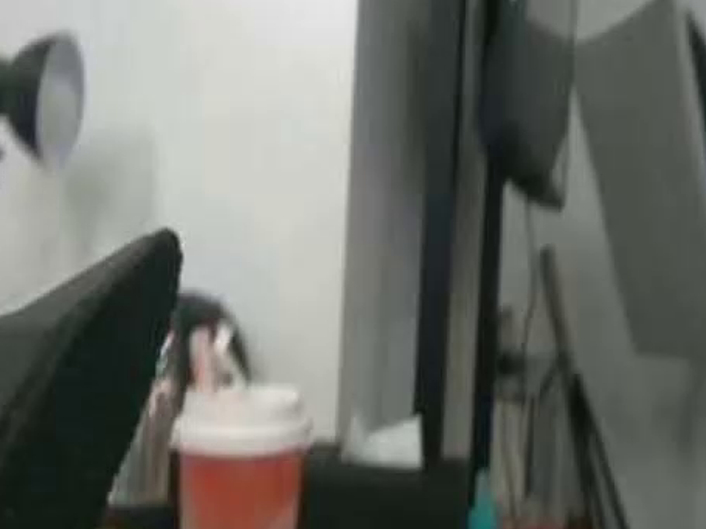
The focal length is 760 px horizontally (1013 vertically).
Question: how much behind the point at (51, 17) is the point at (598, 528)
Answer: ~155.9 centimeters

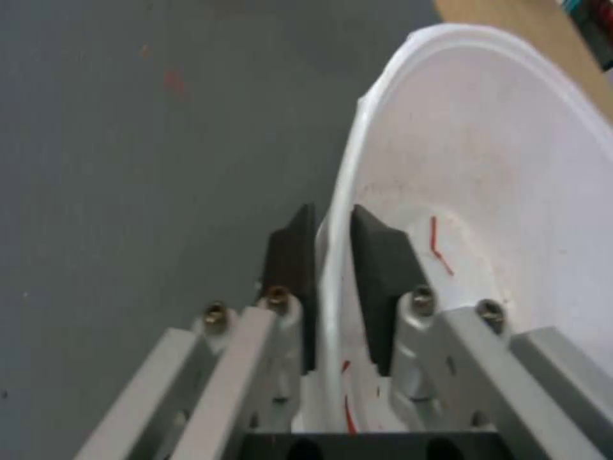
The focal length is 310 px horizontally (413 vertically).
Question: how much behind the point at (394, 70) is the bowl wall at (485, 160)
Answer: ~6.1 centimeters

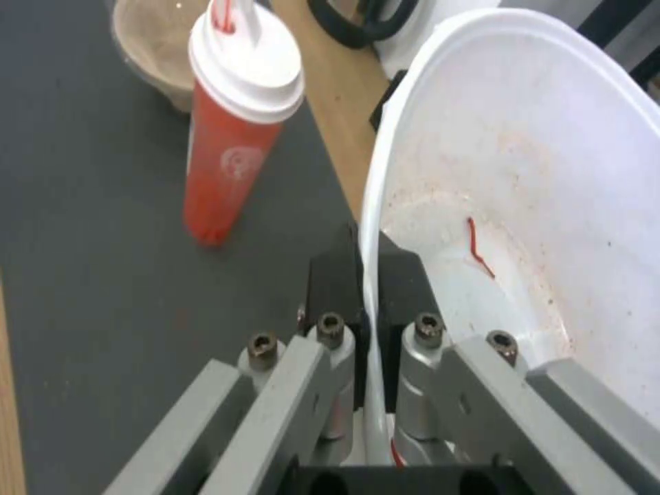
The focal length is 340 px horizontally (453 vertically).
Question: how much behind the point at (403, 259) is the white bowl at (523, 186)
Answer: ~8.5 centimeters

